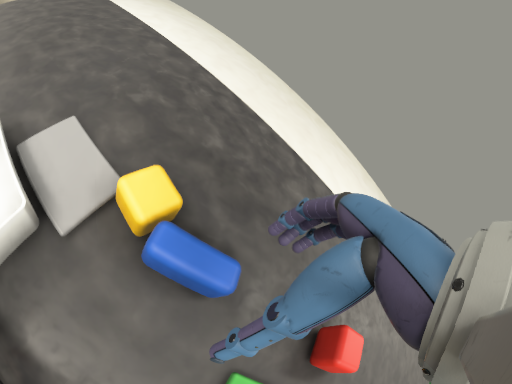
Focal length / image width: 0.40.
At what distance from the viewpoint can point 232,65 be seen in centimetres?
264.8

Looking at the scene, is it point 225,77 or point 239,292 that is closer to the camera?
point 239,292

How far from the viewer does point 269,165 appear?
0.37 m

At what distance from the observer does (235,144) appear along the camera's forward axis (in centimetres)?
34.3

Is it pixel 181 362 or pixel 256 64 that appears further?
pixel 256 64

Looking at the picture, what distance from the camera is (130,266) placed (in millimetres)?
156

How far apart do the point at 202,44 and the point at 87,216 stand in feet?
11.07

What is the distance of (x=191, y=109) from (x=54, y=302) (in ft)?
1.09

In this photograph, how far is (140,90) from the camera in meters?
0.27

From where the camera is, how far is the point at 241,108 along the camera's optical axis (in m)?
0.42

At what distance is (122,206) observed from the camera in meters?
0.16

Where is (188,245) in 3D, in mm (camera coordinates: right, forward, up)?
(-54, 154, -43)

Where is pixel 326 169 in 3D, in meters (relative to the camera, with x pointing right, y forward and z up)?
(0.927, 2.573, 0.296)

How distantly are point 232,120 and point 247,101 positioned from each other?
207.7 centimetres

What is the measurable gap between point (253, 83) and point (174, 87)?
274.0 centimetres

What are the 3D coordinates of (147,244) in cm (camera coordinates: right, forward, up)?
(-8.3, 13.9, -4.0)

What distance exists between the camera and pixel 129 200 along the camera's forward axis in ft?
0.49

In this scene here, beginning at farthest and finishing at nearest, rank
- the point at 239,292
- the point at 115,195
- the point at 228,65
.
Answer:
the point at 228,65, the point at 239,292, the point at 115,195

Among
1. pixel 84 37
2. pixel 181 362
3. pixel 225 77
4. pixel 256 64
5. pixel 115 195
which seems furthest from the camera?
pixel 256 64

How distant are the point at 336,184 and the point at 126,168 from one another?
8.611 feet

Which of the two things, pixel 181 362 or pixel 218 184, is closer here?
pixel 181 362

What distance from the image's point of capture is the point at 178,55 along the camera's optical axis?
15.63 inches

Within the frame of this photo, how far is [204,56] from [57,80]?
8.955 feet
